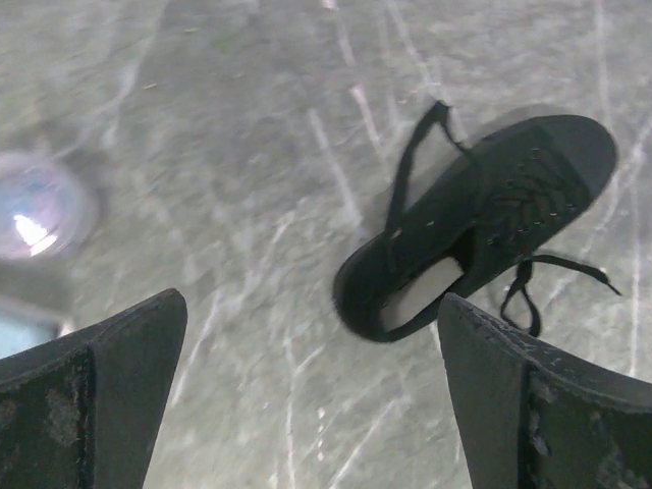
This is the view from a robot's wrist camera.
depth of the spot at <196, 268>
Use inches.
11.9 in
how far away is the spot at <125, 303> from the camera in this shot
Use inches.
11.5 in
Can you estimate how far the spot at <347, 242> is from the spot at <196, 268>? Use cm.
10.9 cm
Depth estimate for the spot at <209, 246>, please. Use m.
0.304 m
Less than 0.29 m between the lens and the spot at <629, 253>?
nope
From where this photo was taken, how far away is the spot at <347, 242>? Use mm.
324 mm
